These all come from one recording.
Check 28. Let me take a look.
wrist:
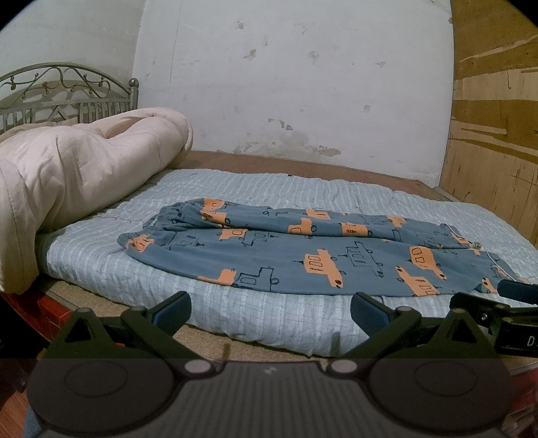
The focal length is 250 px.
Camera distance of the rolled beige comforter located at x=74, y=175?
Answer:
Close to 34.1cm.
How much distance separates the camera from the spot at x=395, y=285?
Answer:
Its depth is about 26.8cm.
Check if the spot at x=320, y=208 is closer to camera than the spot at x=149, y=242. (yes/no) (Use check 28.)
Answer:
no
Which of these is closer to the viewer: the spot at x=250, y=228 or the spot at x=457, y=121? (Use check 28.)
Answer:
The spot at x=250, y=228 is closer to the camera.
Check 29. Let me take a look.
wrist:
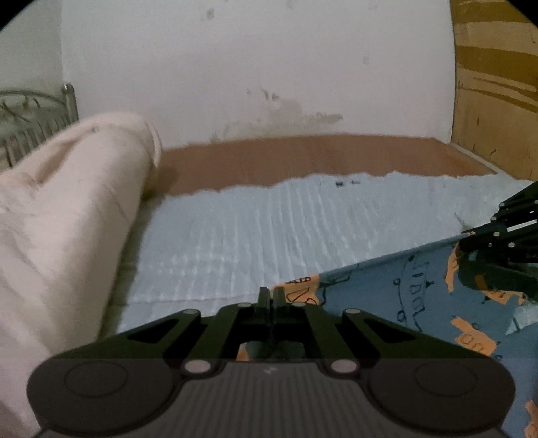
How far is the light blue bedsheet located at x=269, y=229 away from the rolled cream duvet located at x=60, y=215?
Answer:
About 30.0cm, straight-line.
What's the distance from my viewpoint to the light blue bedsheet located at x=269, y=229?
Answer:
About 38.5cm.
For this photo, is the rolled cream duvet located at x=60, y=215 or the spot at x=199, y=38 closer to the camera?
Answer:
The rolled cream duvet located at x=60, y=215 is closer to the camera.
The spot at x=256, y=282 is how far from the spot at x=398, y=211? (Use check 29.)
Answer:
28.1cm
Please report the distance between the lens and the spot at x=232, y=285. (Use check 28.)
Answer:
The camera is 24.0cm from the spot at x=232, y=285.
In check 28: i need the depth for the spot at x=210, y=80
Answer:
141.6cm or so.
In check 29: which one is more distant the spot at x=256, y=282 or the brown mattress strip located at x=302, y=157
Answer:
Farther: the brown mattress strip located at x=302, y=157
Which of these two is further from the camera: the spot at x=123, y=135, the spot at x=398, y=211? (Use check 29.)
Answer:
The spot at x=123, y=135, I'd say.
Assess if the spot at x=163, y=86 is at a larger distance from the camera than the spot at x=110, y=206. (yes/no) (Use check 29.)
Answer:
yes
